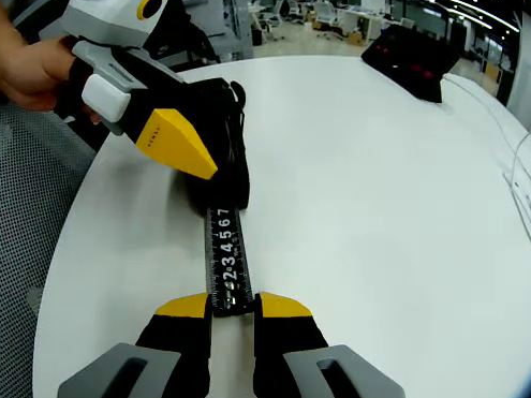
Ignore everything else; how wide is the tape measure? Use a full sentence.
The true width of the tape measure is 23 mm.
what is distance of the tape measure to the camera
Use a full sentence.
The distance from the camera to the tape measure is 114 mm.
